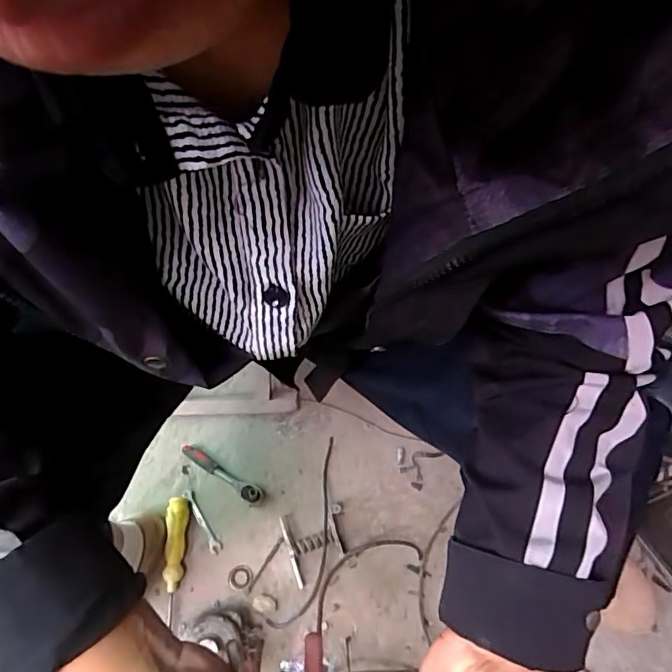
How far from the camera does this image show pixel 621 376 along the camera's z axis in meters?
0.285

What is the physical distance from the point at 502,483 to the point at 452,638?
8.9 centimetres

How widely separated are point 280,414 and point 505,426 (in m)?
0.555

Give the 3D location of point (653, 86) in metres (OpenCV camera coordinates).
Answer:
(0.093, -0.073, 0.148)

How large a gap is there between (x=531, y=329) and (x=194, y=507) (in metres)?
0.616

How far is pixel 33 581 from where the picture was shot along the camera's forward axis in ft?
0.827

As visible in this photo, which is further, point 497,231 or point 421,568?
point 421,568

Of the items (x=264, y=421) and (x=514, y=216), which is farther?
(x=264, y=421)

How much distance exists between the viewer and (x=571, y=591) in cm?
26.7

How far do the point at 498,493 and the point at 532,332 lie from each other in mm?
100

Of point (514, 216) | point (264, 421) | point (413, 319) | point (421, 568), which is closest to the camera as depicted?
point (514, 216)

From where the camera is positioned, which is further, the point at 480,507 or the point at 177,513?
the point at 177,513

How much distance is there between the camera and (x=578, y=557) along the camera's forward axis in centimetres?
26.9

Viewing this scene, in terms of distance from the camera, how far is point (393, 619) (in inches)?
27.35

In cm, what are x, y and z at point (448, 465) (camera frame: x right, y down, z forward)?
(17.5, 20.1, 78.6)

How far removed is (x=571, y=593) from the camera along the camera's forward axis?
26.7cm

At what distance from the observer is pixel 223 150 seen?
192 millimetres

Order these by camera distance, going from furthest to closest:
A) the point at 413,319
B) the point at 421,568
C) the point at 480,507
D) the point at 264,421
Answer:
the point at 264,421
the point at 421,568
the point at 480,507
the point at 413,319

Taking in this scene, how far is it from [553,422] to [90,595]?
0.895ft

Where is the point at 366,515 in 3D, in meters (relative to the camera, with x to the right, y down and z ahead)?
(0.046, 0.269, 0.759)

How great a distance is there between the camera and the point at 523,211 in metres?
0.188

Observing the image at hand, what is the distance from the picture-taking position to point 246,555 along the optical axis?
28.80 inches

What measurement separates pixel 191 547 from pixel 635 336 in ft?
2.151
